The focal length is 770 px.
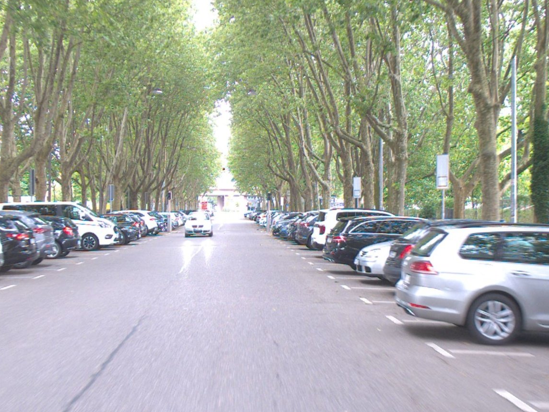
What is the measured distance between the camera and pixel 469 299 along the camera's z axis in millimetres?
9499

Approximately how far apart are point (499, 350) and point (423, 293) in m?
1.13

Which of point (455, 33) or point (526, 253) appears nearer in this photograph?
point (526, 253)

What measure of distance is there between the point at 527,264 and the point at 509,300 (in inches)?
18.4

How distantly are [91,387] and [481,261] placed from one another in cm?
509

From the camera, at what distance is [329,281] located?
57.6 feet

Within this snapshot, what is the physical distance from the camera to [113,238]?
3164 centimetres

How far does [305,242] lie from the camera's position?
1267 inches

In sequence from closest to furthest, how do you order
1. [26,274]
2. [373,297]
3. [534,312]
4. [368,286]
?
1. [534,312]
2. [373,297]
3. [368,286]
4. [26,274]

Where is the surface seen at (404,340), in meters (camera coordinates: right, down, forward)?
(1.58, 1.56, 9.46)

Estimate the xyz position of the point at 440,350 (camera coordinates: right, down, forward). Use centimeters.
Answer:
(192, 160, 899)

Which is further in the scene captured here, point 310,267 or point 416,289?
point 310,267

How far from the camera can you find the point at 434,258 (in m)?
9.66

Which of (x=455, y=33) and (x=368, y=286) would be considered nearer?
(x=368, y=286)

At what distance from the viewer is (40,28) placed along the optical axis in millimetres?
24050

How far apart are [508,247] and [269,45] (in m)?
41.8

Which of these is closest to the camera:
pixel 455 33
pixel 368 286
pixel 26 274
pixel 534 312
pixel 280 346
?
pixel 280 346

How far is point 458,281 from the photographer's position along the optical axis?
9.57 meters

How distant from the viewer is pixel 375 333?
10013 millimetres

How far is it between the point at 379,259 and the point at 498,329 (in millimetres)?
7652

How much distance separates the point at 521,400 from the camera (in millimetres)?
6512

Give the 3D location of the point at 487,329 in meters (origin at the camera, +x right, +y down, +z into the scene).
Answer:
(2.59, 1.43, 9.49)

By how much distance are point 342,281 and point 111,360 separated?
10.3 m
